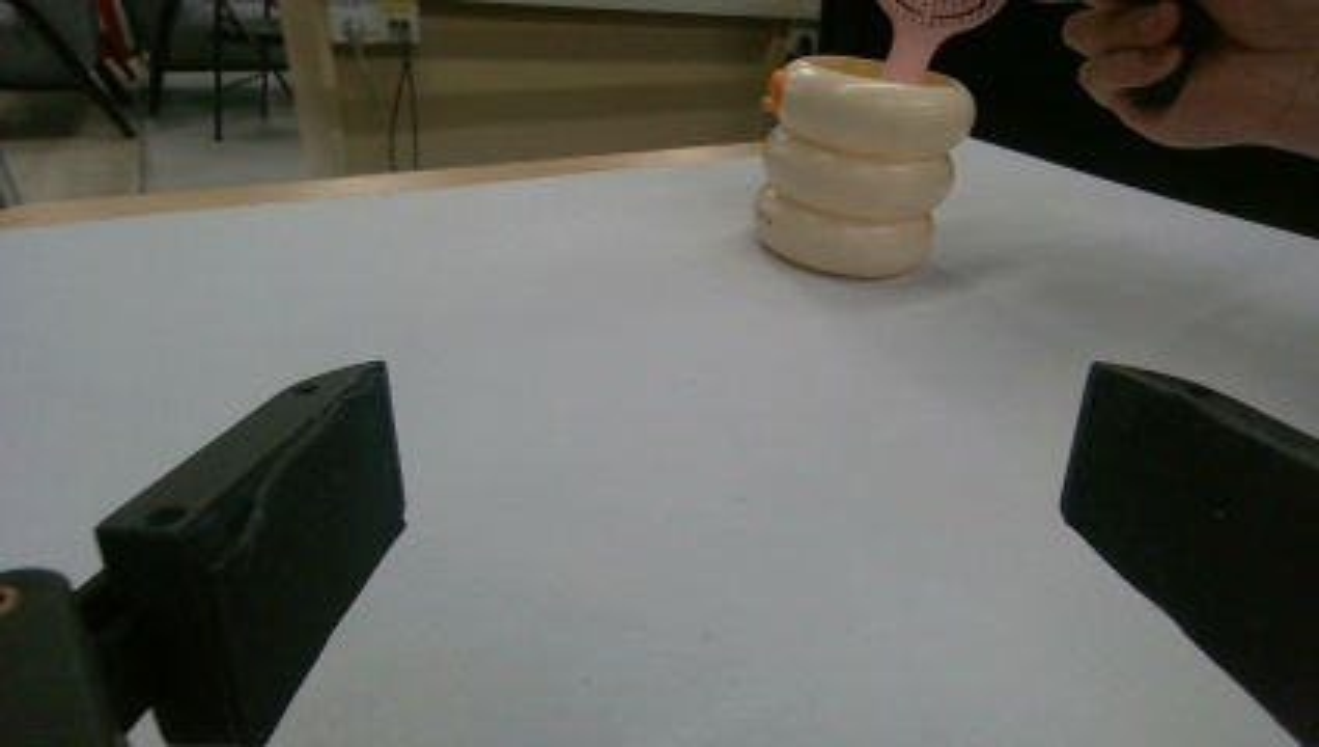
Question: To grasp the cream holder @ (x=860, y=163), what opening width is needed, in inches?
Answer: 3.8 inches.

